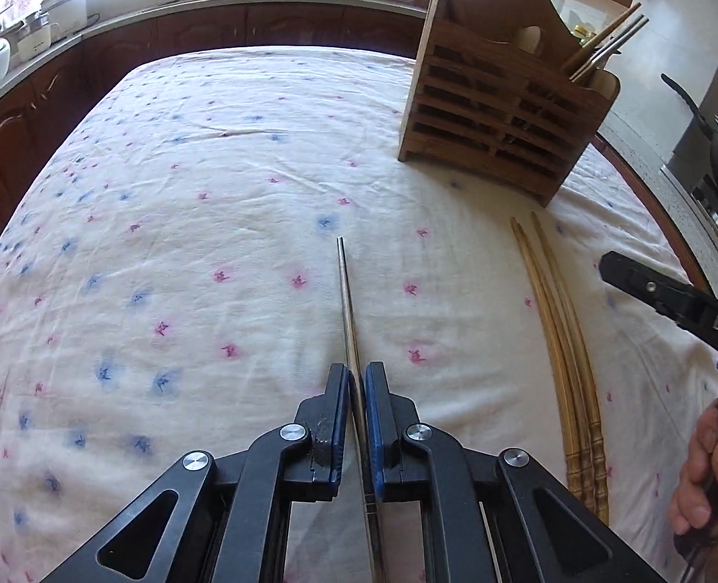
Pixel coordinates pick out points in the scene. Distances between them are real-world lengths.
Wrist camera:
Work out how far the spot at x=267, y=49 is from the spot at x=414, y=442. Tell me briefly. Looks like 50.7 cm.
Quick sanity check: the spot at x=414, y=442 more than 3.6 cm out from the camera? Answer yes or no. yes
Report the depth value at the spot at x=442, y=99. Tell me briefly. About 18.5 cm from the camera.
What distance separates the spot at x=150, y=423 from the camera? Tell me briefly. Depth: 10.0 cm.
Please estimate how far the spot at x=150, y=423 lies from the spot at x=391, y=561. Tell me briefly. Roughly 11.0 cm in a straight line.
